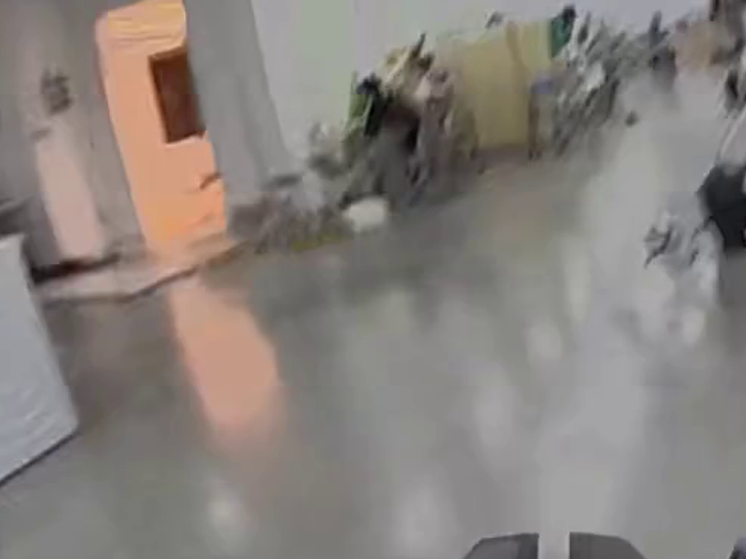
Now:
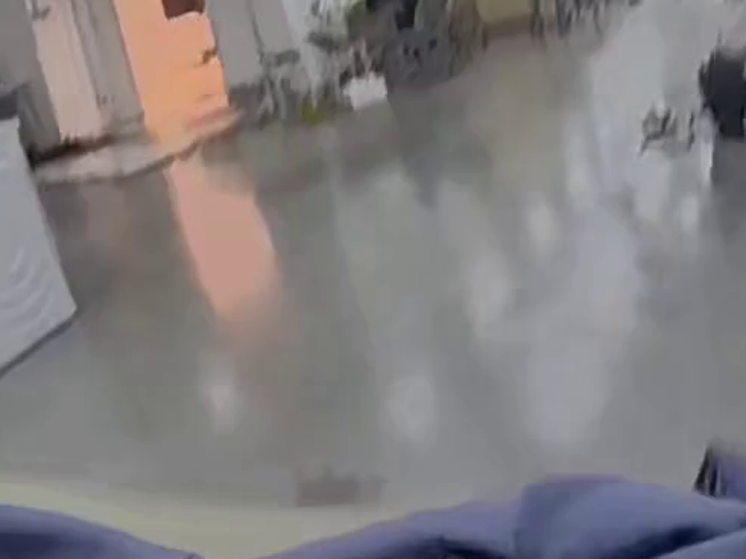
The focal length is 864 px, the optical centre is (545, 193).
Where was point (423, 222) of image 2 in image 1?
[427, 341]
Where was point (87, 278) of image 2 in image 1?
[90, 395]
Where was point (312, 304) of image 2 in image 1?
[315, 428]
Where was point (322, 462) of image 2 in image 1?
out of view
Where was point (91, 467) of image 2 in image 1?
out of view
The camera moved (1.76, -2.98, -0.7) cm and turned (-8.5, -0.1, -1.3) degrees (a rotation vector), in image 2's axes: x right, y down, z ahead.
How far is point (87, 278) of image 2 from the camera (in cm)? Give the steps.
Same point in image 1: (90, 395)
Lens distortion: too large to triangulate
Estimated depth ≈ 376.3 cm
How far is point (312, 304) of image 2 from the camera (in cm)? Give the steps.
Same point in image 1: (315, 428)
Lens distortion: too large to triangulate
Estimated depth ≈ 305.2 cm
